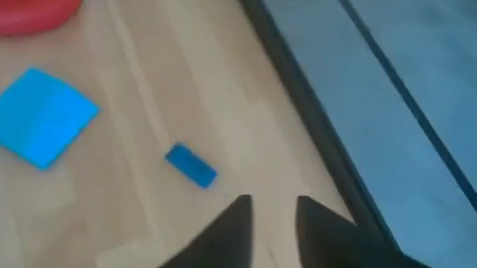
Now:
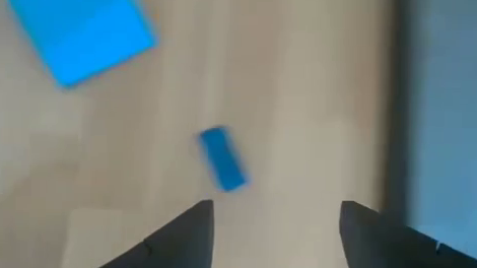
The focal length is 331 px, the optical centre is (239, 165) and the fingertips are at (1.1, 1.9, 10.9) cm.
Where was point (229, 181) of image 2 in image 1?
[204, 180]
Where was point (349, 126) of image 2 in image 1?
[266, 103]
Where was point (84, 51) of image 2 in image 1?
[48, 136]
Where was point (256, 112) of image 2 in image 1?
[198, 122]
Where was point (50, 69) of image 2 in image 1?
[27, 160]
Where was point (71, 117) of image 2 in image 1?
[60, 189]
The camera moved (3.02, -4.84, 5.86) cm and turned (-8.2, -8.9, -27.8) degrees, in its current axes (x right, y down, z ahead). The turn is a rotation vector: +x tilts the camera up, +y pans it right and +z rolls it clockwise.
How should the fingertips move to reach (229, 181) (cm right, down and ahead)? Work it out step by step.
In image 1: (204, 180)
Lens distortion: small
Without the rotation = (204, 180) rotated by (8.2, 8.9, 27.8) degrees = (262, 128)
Shift in y = 128 - 181 = -53 px
Pixels from centre = 128 - 165 = -37 px
Depth = (focal length * move down - pixels from centre * move ahead) / shift = (331 * (-4.84) - (-37) * 5.86) / (-53) = (-1602.04 - (-216.82)) / (-53) = -1385.22 / (-53) = 26.1 cm
Right of the camera = (x - centre x) * depth / focal length = (229 - 239) * 26.1 / 331 = -0.8 cm
Down from the camera = (y - centre y) * depth / focal length = (181 - 165) * 26.1 / 331 = 1.3 cm
From the fingertips = (right, down, depth) - fingertips = (-0.8, 1.3, 26.1) - (1.1, 1.9, 10.9) = (-1.9, -0.6, 15.2) cm
Would the fingertips close on that exact spot? no
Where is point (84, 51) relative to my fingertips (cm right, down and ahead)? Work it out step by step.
In image 1: (48, 136)
Lens distortion: small
Without the rotation = (48, 136) rotated by (8.2, 8.9, 27.8) degrees = (148, 20)
Shift in x = 148 - 84 = 64 px
Pixels from centre = 148 - 239 = -91 px
Depth = (focal length * move right - pixels from centre * move ahead) / shift = (331 * 3.02 - (-91) * 5.86) / 64 = (999.62 - (-533.26)) / 64 = 1532.88 / 64 = 24.0 cm
Right of the camera = (x - centre x) * depth / focal length = (84 - 239) * 24.0 / 331 = -11.2 cm
Down from the camera = (y - centre y) * depth / focal length = (51 - 165) * 24.0 / 331 = -8.3 cm
From the fingertips = (right, down, depth) - fingertips = (-11.2, -8.3, 24.0) - (1.1, 1.9, 10.9) = (-12.3, -10.2, 13.1) cm
Would the fingertips close on that exact spot? no
